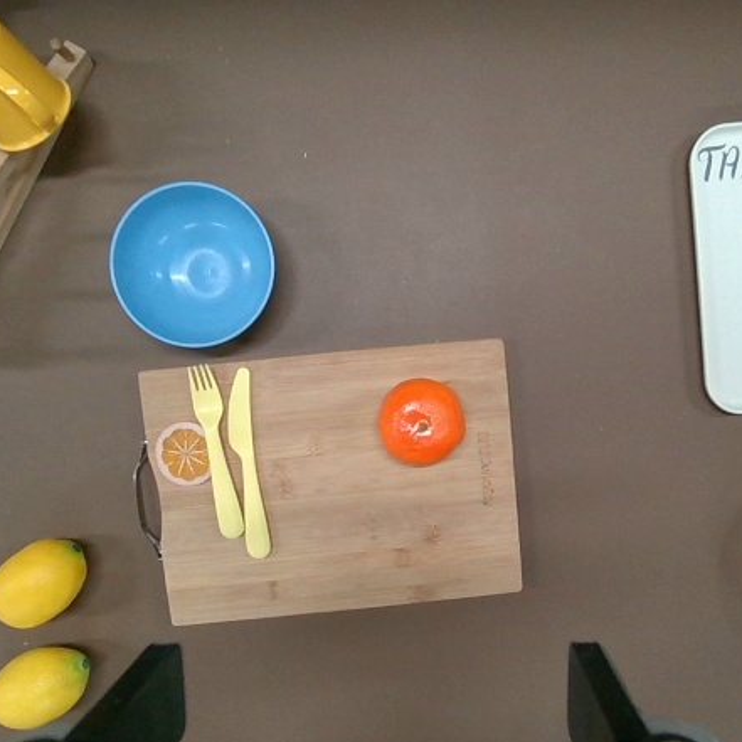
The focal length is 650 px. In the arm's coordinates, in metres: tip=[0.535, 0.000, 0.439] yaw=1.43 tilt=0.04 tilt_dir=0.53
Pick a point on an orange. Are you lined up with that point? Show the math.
Orange: pixel (423, 419)
Where the gripper would land: (395, 430)
Offset right in the picture ≈ 0.023 m
Offset up in the picture ≈ 0.009 m
Picture right, in the arm's axes = (cos(yaw), sin(yaw)) = (cos(1.43), sin(1.43)) = (0.140, 0.990)
Picture up, in the arm's axes = (-sin(yaw), cos(yaw)) = (-0.990, 0.140)
Move = offset right × picture right + offset up × picture up = 0.023 × (0.140, 0.990) + 0.009 × (-0.990, 0.140) = (-0.006, 0.024) m
Goal = tip + move = (0.535, 0.000) + (-0.006, 0.024) = (0.529, 0.024) m
Length of the move = √((-0.006)² + 0.024²) = 0.025 m
Lined up (within 0.02 m)? 0.025 ≥ 0.02, so no
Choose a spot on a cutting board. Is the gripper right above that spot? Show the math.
Cutting board: pixel (371, 530)
Where the gripper would land: (395, 430)
Offset right in the picture ≈ -0.026 m
Offset up in the picture ≈ -0.100 m
Picture right, in the arm's axes = (cos(yaw), sin(yaw)) = (cos(1.43), sin(1.43)) = (0.140, 0.990)
Picture up, in the arm's axes = (-sin(yaw), cos(yaw)) = (-0.990, 0.140)
Move = offset right × picture right + offset up × picture up = -0.026 × (0.140, 0.990) + (-0.100) × (-0.990, 0.140) = (0.095, -0.040) m
Goal = tip + move = (0.535, 0.000) + (0.095, -0.040) = (0.630, -0.040) m
Length of the move = √(0.095² + (-0.040)²) = 0.103 m
Lined up (within 0.02 m)? 0.103 ≥ 0.02, so no
